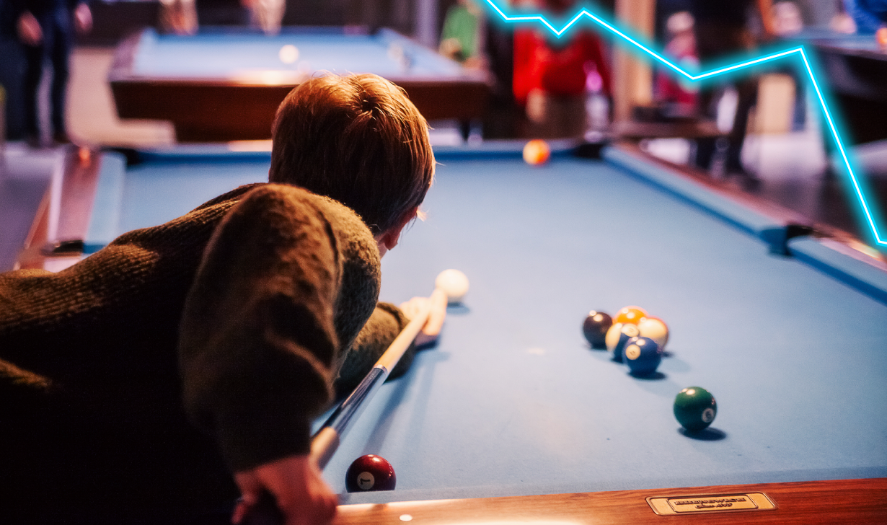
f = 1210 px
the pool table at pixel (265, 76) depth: 12.0 feet
